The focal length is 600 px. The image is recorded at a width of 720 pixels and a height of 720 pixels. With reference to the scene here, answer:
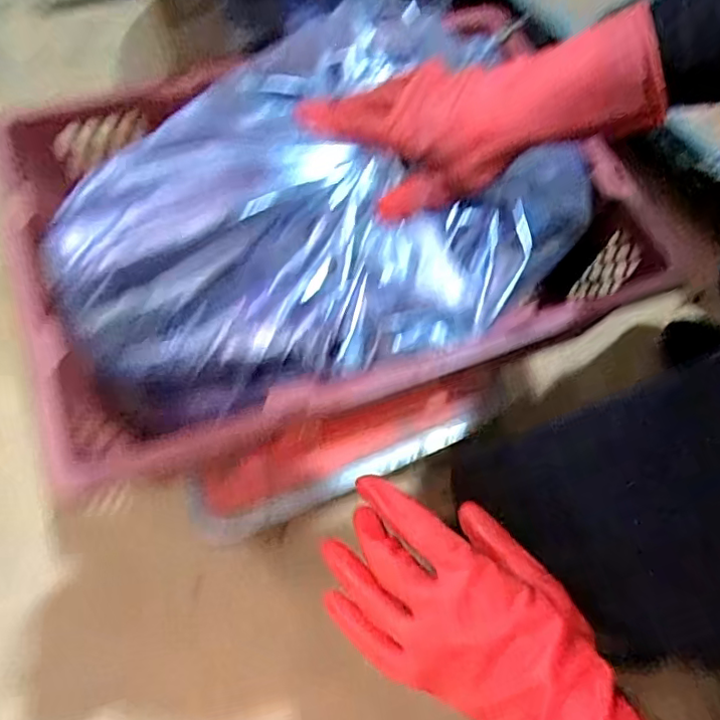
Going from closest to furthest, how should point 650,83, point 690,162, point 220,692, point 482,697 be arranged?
point 482,697 < point 650,83 < point 220,692 < point 690,162

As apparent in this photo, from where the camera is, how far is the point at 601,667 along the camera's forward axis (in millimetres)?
281

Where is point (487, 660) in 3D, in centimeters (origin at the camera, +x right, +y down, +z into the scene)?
(6.1, 14.4, 28.2)

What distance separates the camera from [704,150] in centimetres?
60.1

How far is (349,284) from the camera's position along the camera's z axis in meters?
0.416

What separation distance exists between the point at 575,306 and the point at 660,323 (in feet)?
0.923

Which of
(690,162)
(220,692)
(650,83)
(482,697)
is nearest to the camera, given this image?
(482,697)

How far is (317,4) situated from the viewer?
1.928 feet

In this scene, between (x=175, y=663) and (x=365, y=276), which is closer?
(x=365, y=276)

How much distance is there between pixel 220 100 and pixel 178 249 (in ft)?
0.398

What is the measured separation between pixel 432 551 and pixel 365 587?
0.045 metres

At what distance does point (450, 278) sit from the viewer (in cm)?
41.7

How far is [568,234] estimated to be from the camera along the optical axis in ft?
1.463

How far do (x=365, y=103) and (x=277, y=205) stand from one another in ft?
0.337

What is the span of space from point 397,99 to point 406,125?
24 millimetres

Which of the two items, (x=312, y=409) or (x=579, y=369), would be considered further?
(x=579, y=369)

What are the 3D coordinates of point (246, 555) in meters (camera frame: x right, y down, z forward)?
(-0.102, 0.176, 0.538)

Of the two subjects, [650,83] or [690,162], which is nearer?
[650,83]

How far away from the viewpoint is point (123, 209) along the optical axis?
420 mm

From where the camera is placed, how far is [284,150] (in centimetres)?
42.2

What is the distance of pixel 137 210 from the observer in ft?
1.370

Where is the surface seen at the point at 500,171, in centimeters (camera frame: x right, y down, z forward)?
(9.2, -12.4, 39.2)

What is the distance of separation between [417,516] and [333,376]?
0.406ft
